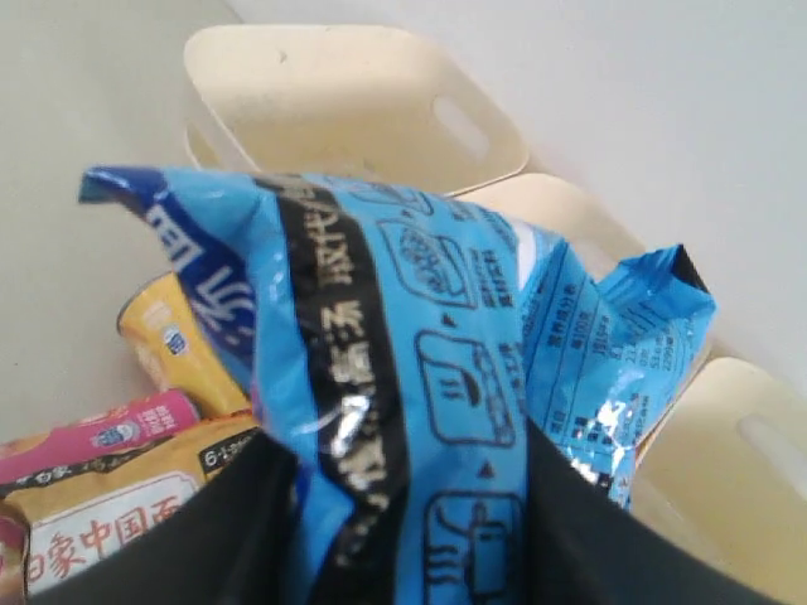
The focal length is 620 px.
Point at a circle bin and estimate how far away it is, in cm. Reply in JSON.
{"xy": [359, 101], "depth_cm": 56.2}
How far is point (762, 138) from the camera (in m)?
0.399
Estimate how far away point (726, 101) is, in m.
0.407
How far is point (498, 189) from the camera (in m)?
0.455
